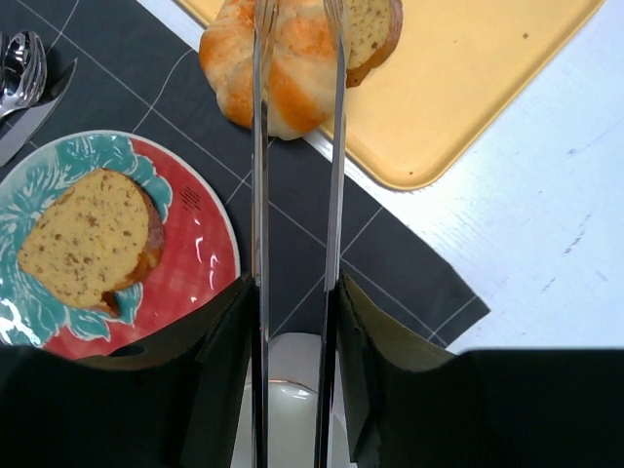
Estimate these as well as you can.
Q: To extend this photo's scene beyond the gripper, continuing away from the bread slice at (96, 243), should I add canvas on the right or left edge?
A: Right.
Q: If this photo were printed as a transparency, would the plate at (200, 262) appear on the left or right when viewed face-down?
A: Right.
